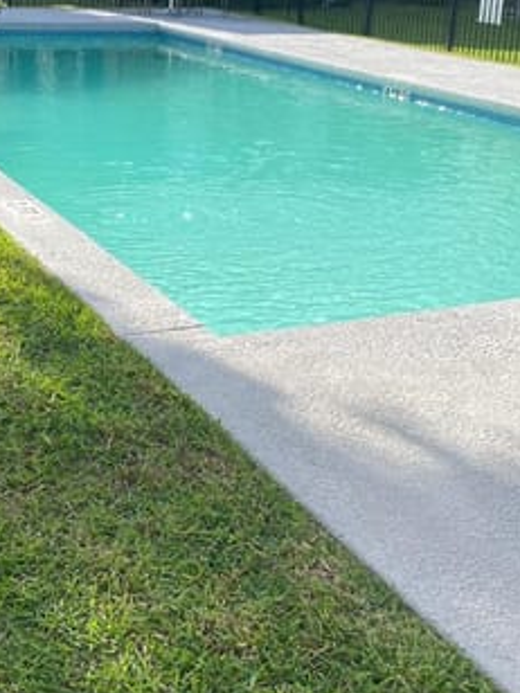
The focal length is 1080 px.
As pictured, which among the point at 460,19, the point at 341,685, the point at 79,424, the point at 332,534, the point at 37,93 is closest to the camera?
the point at 341,685

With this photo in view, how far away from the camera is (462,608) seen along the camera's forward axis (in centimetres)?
235

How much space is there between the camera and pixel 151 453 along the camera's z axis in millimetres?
2975

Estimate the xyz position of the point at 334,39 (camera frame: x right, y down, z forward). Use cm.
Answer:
(108, -446, 1579)

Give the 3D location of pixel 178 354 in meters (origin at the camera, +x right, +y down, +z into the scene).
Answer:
(-0.28, 0.03, 3.75)

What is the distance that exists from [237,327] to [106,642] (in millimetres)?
3193

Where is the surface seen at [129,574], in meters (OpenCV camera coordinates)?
(-0.29, 0.51, 2.41)

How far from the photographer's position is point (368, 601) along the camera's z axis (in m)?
2.37

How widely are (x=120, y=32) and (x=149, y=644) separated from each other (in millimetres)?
15125

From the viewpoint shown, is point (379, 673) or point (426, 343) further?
point (426, 343)

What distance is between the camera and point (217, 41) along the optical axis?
48.8 feet

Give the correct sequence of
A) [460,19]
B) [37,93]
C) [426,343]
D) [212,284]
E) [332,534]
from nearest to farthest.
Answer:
[332,534], [426,343], [212,284], [37,93], [460,19]

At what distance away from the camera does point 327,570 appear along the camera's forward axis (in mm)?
2480

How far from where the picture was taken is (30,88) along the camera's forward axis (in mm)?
12214

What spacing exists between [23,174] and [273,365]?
5289 mm

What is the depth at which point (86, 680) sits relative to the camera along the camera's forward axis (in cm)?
207

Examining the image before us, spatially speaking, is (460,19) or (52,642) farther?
(460,19)

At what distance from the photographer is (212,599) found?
2.34 m

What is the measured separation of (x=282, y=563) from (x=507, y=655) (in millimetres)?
554

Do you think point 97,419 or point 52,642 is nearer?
point 52,642

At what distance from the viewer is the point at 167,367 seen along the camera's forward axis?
3.60 metres

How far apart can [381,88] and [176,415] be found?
9.45 m

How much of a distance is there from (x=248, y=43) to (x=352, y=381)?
11.5 metres
